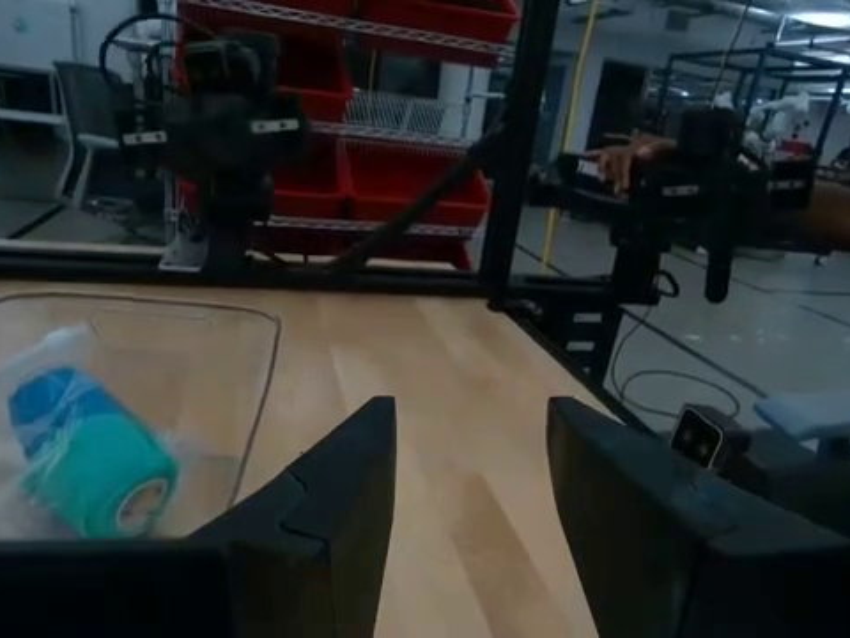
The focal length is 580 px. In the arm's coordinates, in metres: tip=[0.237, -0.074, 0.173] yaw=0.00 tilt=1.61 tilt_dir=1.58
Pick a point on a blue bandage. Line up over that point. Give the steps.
Blue bandage: pixel (48, 397)
Spot straight below the gripper: below the picture
Gap right in the picture: about -0.206 m
Gap up in the picture: about 0.194 m
Picture right, in the arm's axes = (cos(yaw), sin(yaw)) = (cos(0.00), sin(0.00)) = (1.000, 0.000)
Picture up, in the arm's axes = (-sin(yaw), cos(yaw)) = (0.000, 1.000)
Move = gap right * picture right + gap up * picture up = -0.206 * (1.000, 0.000) + 0.194 * (0.000, 1.000) = (-0.206, 0.194) m
Goal = tip + move = (0.237, -0.074) + (-0.206, 0.194) = (0.031, 0.120) m
Distance to move = sqrt((-0.206)^2 + 0.194^2) = 0.283 m
Lined up before the move (within 0.02 m)? 0.283 >= 0.02, so no
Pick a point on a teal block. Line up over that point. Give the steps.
Teal block: pixel (105, 477)
Spot straight below the gripper: below the picture
Gap right in the picture: about -0.156 m
Gap up in the picture: about 0.158 m
Picture right, in the arm's axes = (cos(yaw), sin(yaw)) = (cos(0.00), sin(0.00)) = (1.000, 0.000)
Picture up, in the arm's axes = (-sin(yaw), cos(yaw)) = (0.000, 1.000)
Move = gap right * picture right + gap up * picture up = -0.156 * (1.000, 0.000) + 0.158 * (0.000, 1.000) = (-0.156, 0.158) m
Goal = tip + move = (0.237, -0.074) + (-0.156, 0.158) = (0.081, 0.084) m
Distance to move = sqrt((-0.156)^2 + 0.158^2) = 0.222 m
Lined up before the move (within 0.02 m)? 0.222 >= 0.02, so no
